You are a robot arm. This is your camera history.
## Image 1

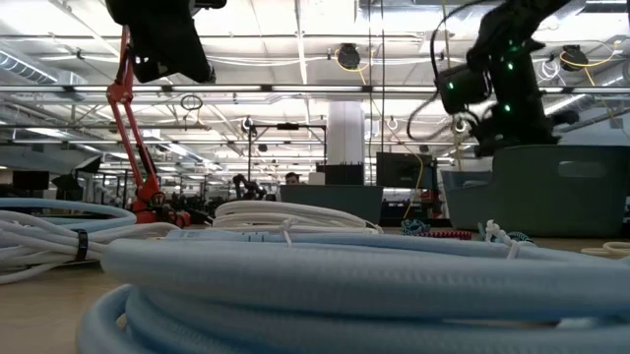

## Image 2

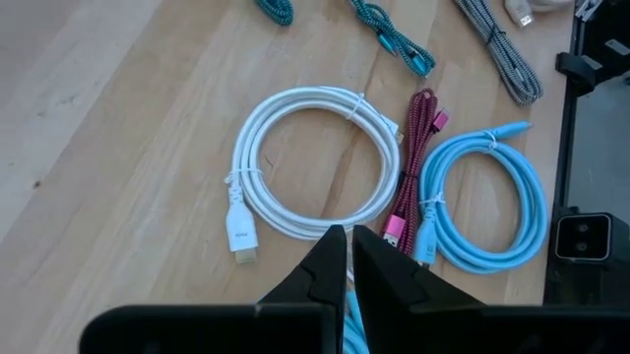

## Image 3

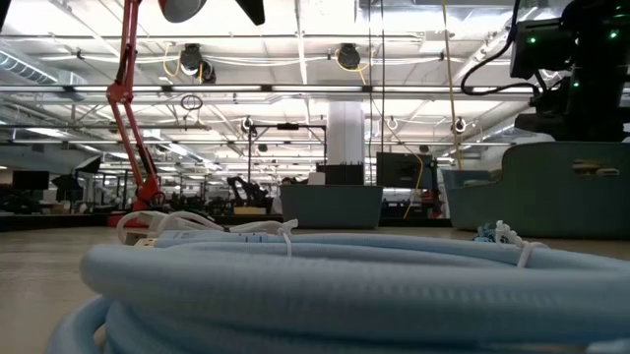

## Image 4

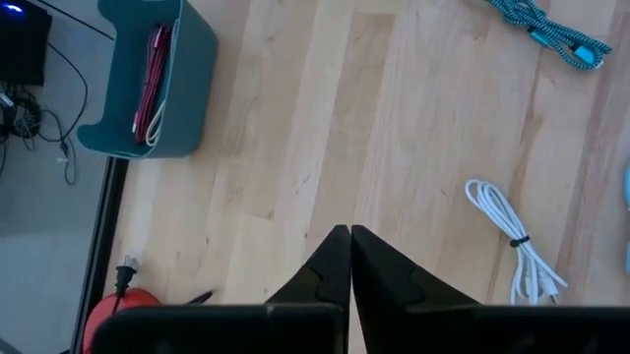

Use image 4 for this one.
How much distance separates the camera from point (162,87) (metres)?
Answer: 0.439 meters
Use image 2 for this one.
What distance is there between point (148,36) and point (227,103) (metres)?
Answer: 0.081 meters
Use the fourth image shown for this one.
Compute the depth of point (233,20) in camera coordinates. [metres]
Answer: 0.415 meters
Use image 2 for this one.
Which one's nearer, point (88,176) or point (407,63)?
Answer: point (88,176)
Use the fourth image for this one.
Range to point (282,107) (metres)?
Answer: 0.383 meters
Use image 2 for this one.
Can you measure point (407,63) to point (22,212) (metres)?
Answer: 0.325 meters
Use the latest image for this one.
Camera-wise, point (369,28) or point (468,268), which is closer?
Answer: point (468,268)
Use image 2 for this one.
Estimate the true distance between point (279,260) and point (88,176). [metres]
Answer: 0.146 meters
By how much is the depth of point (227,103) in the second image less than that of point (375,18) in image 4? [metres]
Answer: 0.091 meters
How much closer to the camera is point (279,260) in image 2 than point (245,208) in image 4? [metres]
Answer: 0.153 meters
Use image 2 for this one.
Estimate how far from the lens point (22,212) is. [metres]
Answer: 0.203 meters
